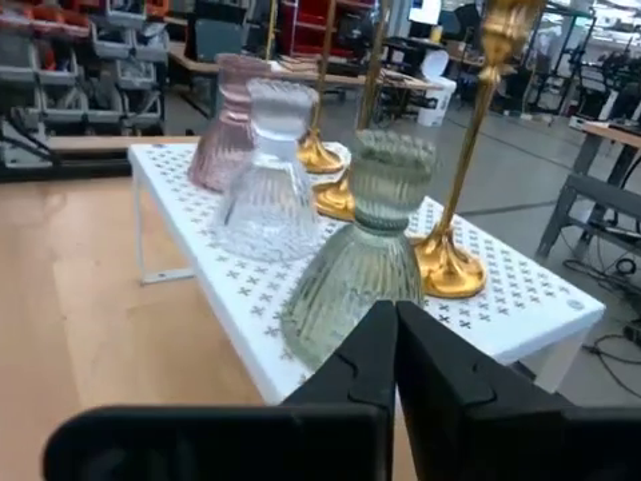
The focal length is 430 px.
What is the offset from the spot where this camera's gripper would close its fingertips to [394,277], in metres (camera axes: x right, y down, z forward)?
(0.009, -0.006, 0.045)

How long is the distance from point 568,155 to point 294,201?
5464mm

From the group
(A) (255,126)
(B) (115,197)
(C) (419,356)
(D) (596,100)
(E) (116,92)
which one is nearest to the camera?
(C) (419,356)

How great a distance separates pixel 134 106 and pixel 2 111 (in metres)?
1.68

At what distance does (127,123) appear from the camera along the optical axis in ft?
6.91

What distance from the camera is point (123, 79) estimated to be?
6.644 feet

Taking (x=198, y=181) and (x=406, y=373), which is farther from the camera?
(x=198, y=181)

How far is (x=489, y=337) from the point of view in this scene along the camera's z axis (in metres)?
0.21

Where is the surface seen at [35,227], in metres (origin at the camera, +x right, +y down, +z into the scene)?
(-0.313, -0.014, 0.495)

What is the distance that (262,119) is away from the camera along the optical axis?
23.8cm

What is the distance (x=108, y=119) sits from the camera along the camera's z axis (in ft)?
6.75

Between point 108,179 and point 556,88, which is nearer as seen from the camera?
point 108,179

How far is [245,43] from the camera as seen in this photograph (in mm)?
2126

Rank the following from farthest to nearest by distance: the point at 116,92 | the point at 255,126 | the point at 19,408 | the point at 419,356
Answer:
the point at 116,92 > the point at 19,408 > the point at 255,126 > the point at 419,356

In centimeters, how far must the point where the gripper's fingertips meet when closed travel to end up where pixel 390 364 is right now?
3.8

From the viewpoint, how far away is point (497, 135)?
498.9 cm

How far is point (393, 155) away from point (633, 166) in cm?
315.9

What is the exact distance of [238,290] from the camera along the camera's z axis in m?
0.22

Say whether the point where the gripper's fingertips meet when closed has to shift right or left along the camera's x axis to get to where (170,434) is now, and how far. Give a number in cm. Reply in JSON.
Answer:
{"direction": "left", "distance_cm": 3.0}

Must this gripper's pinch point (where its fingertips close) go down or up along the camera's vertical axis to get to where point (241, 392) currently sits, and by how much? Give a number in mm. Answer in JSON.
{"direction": "down", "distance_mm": 98}

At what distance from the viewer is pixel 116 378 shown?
1.089 feet

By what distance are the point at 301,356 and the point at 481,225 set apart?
2.91m

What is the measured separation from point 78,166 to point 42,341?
331mm

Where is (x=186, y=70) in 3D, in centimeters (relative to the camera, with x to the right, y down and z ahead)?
(-64.0, -81.7, 212.4)

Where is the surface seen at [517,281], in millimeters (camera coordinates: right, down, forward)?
(127, 26, 270)

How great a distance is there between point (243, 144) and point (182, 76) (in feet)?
7.13
